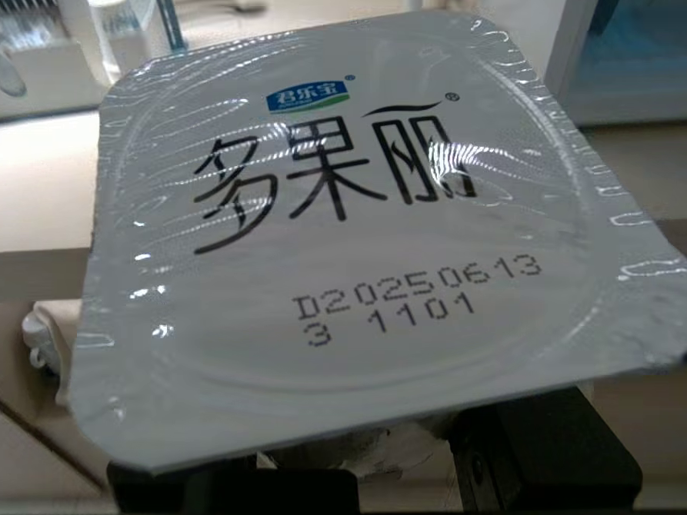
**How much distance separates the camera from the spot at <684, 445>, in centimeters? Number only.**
103.7

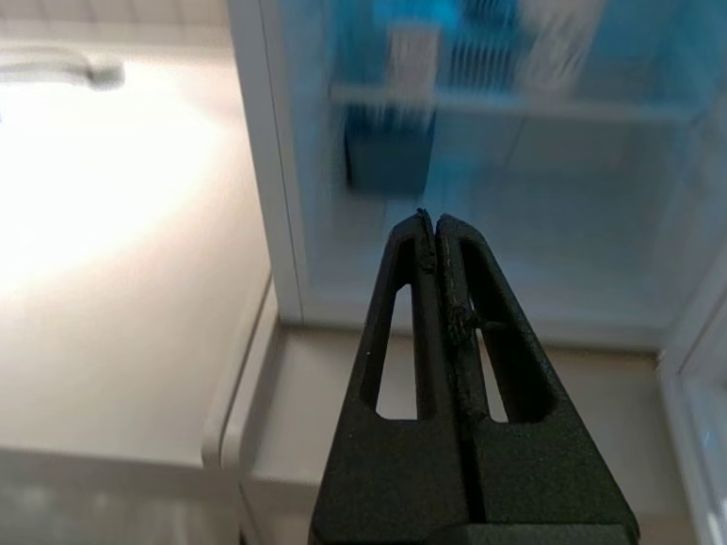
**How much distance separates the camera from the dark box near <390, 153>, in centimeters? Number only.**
59.6

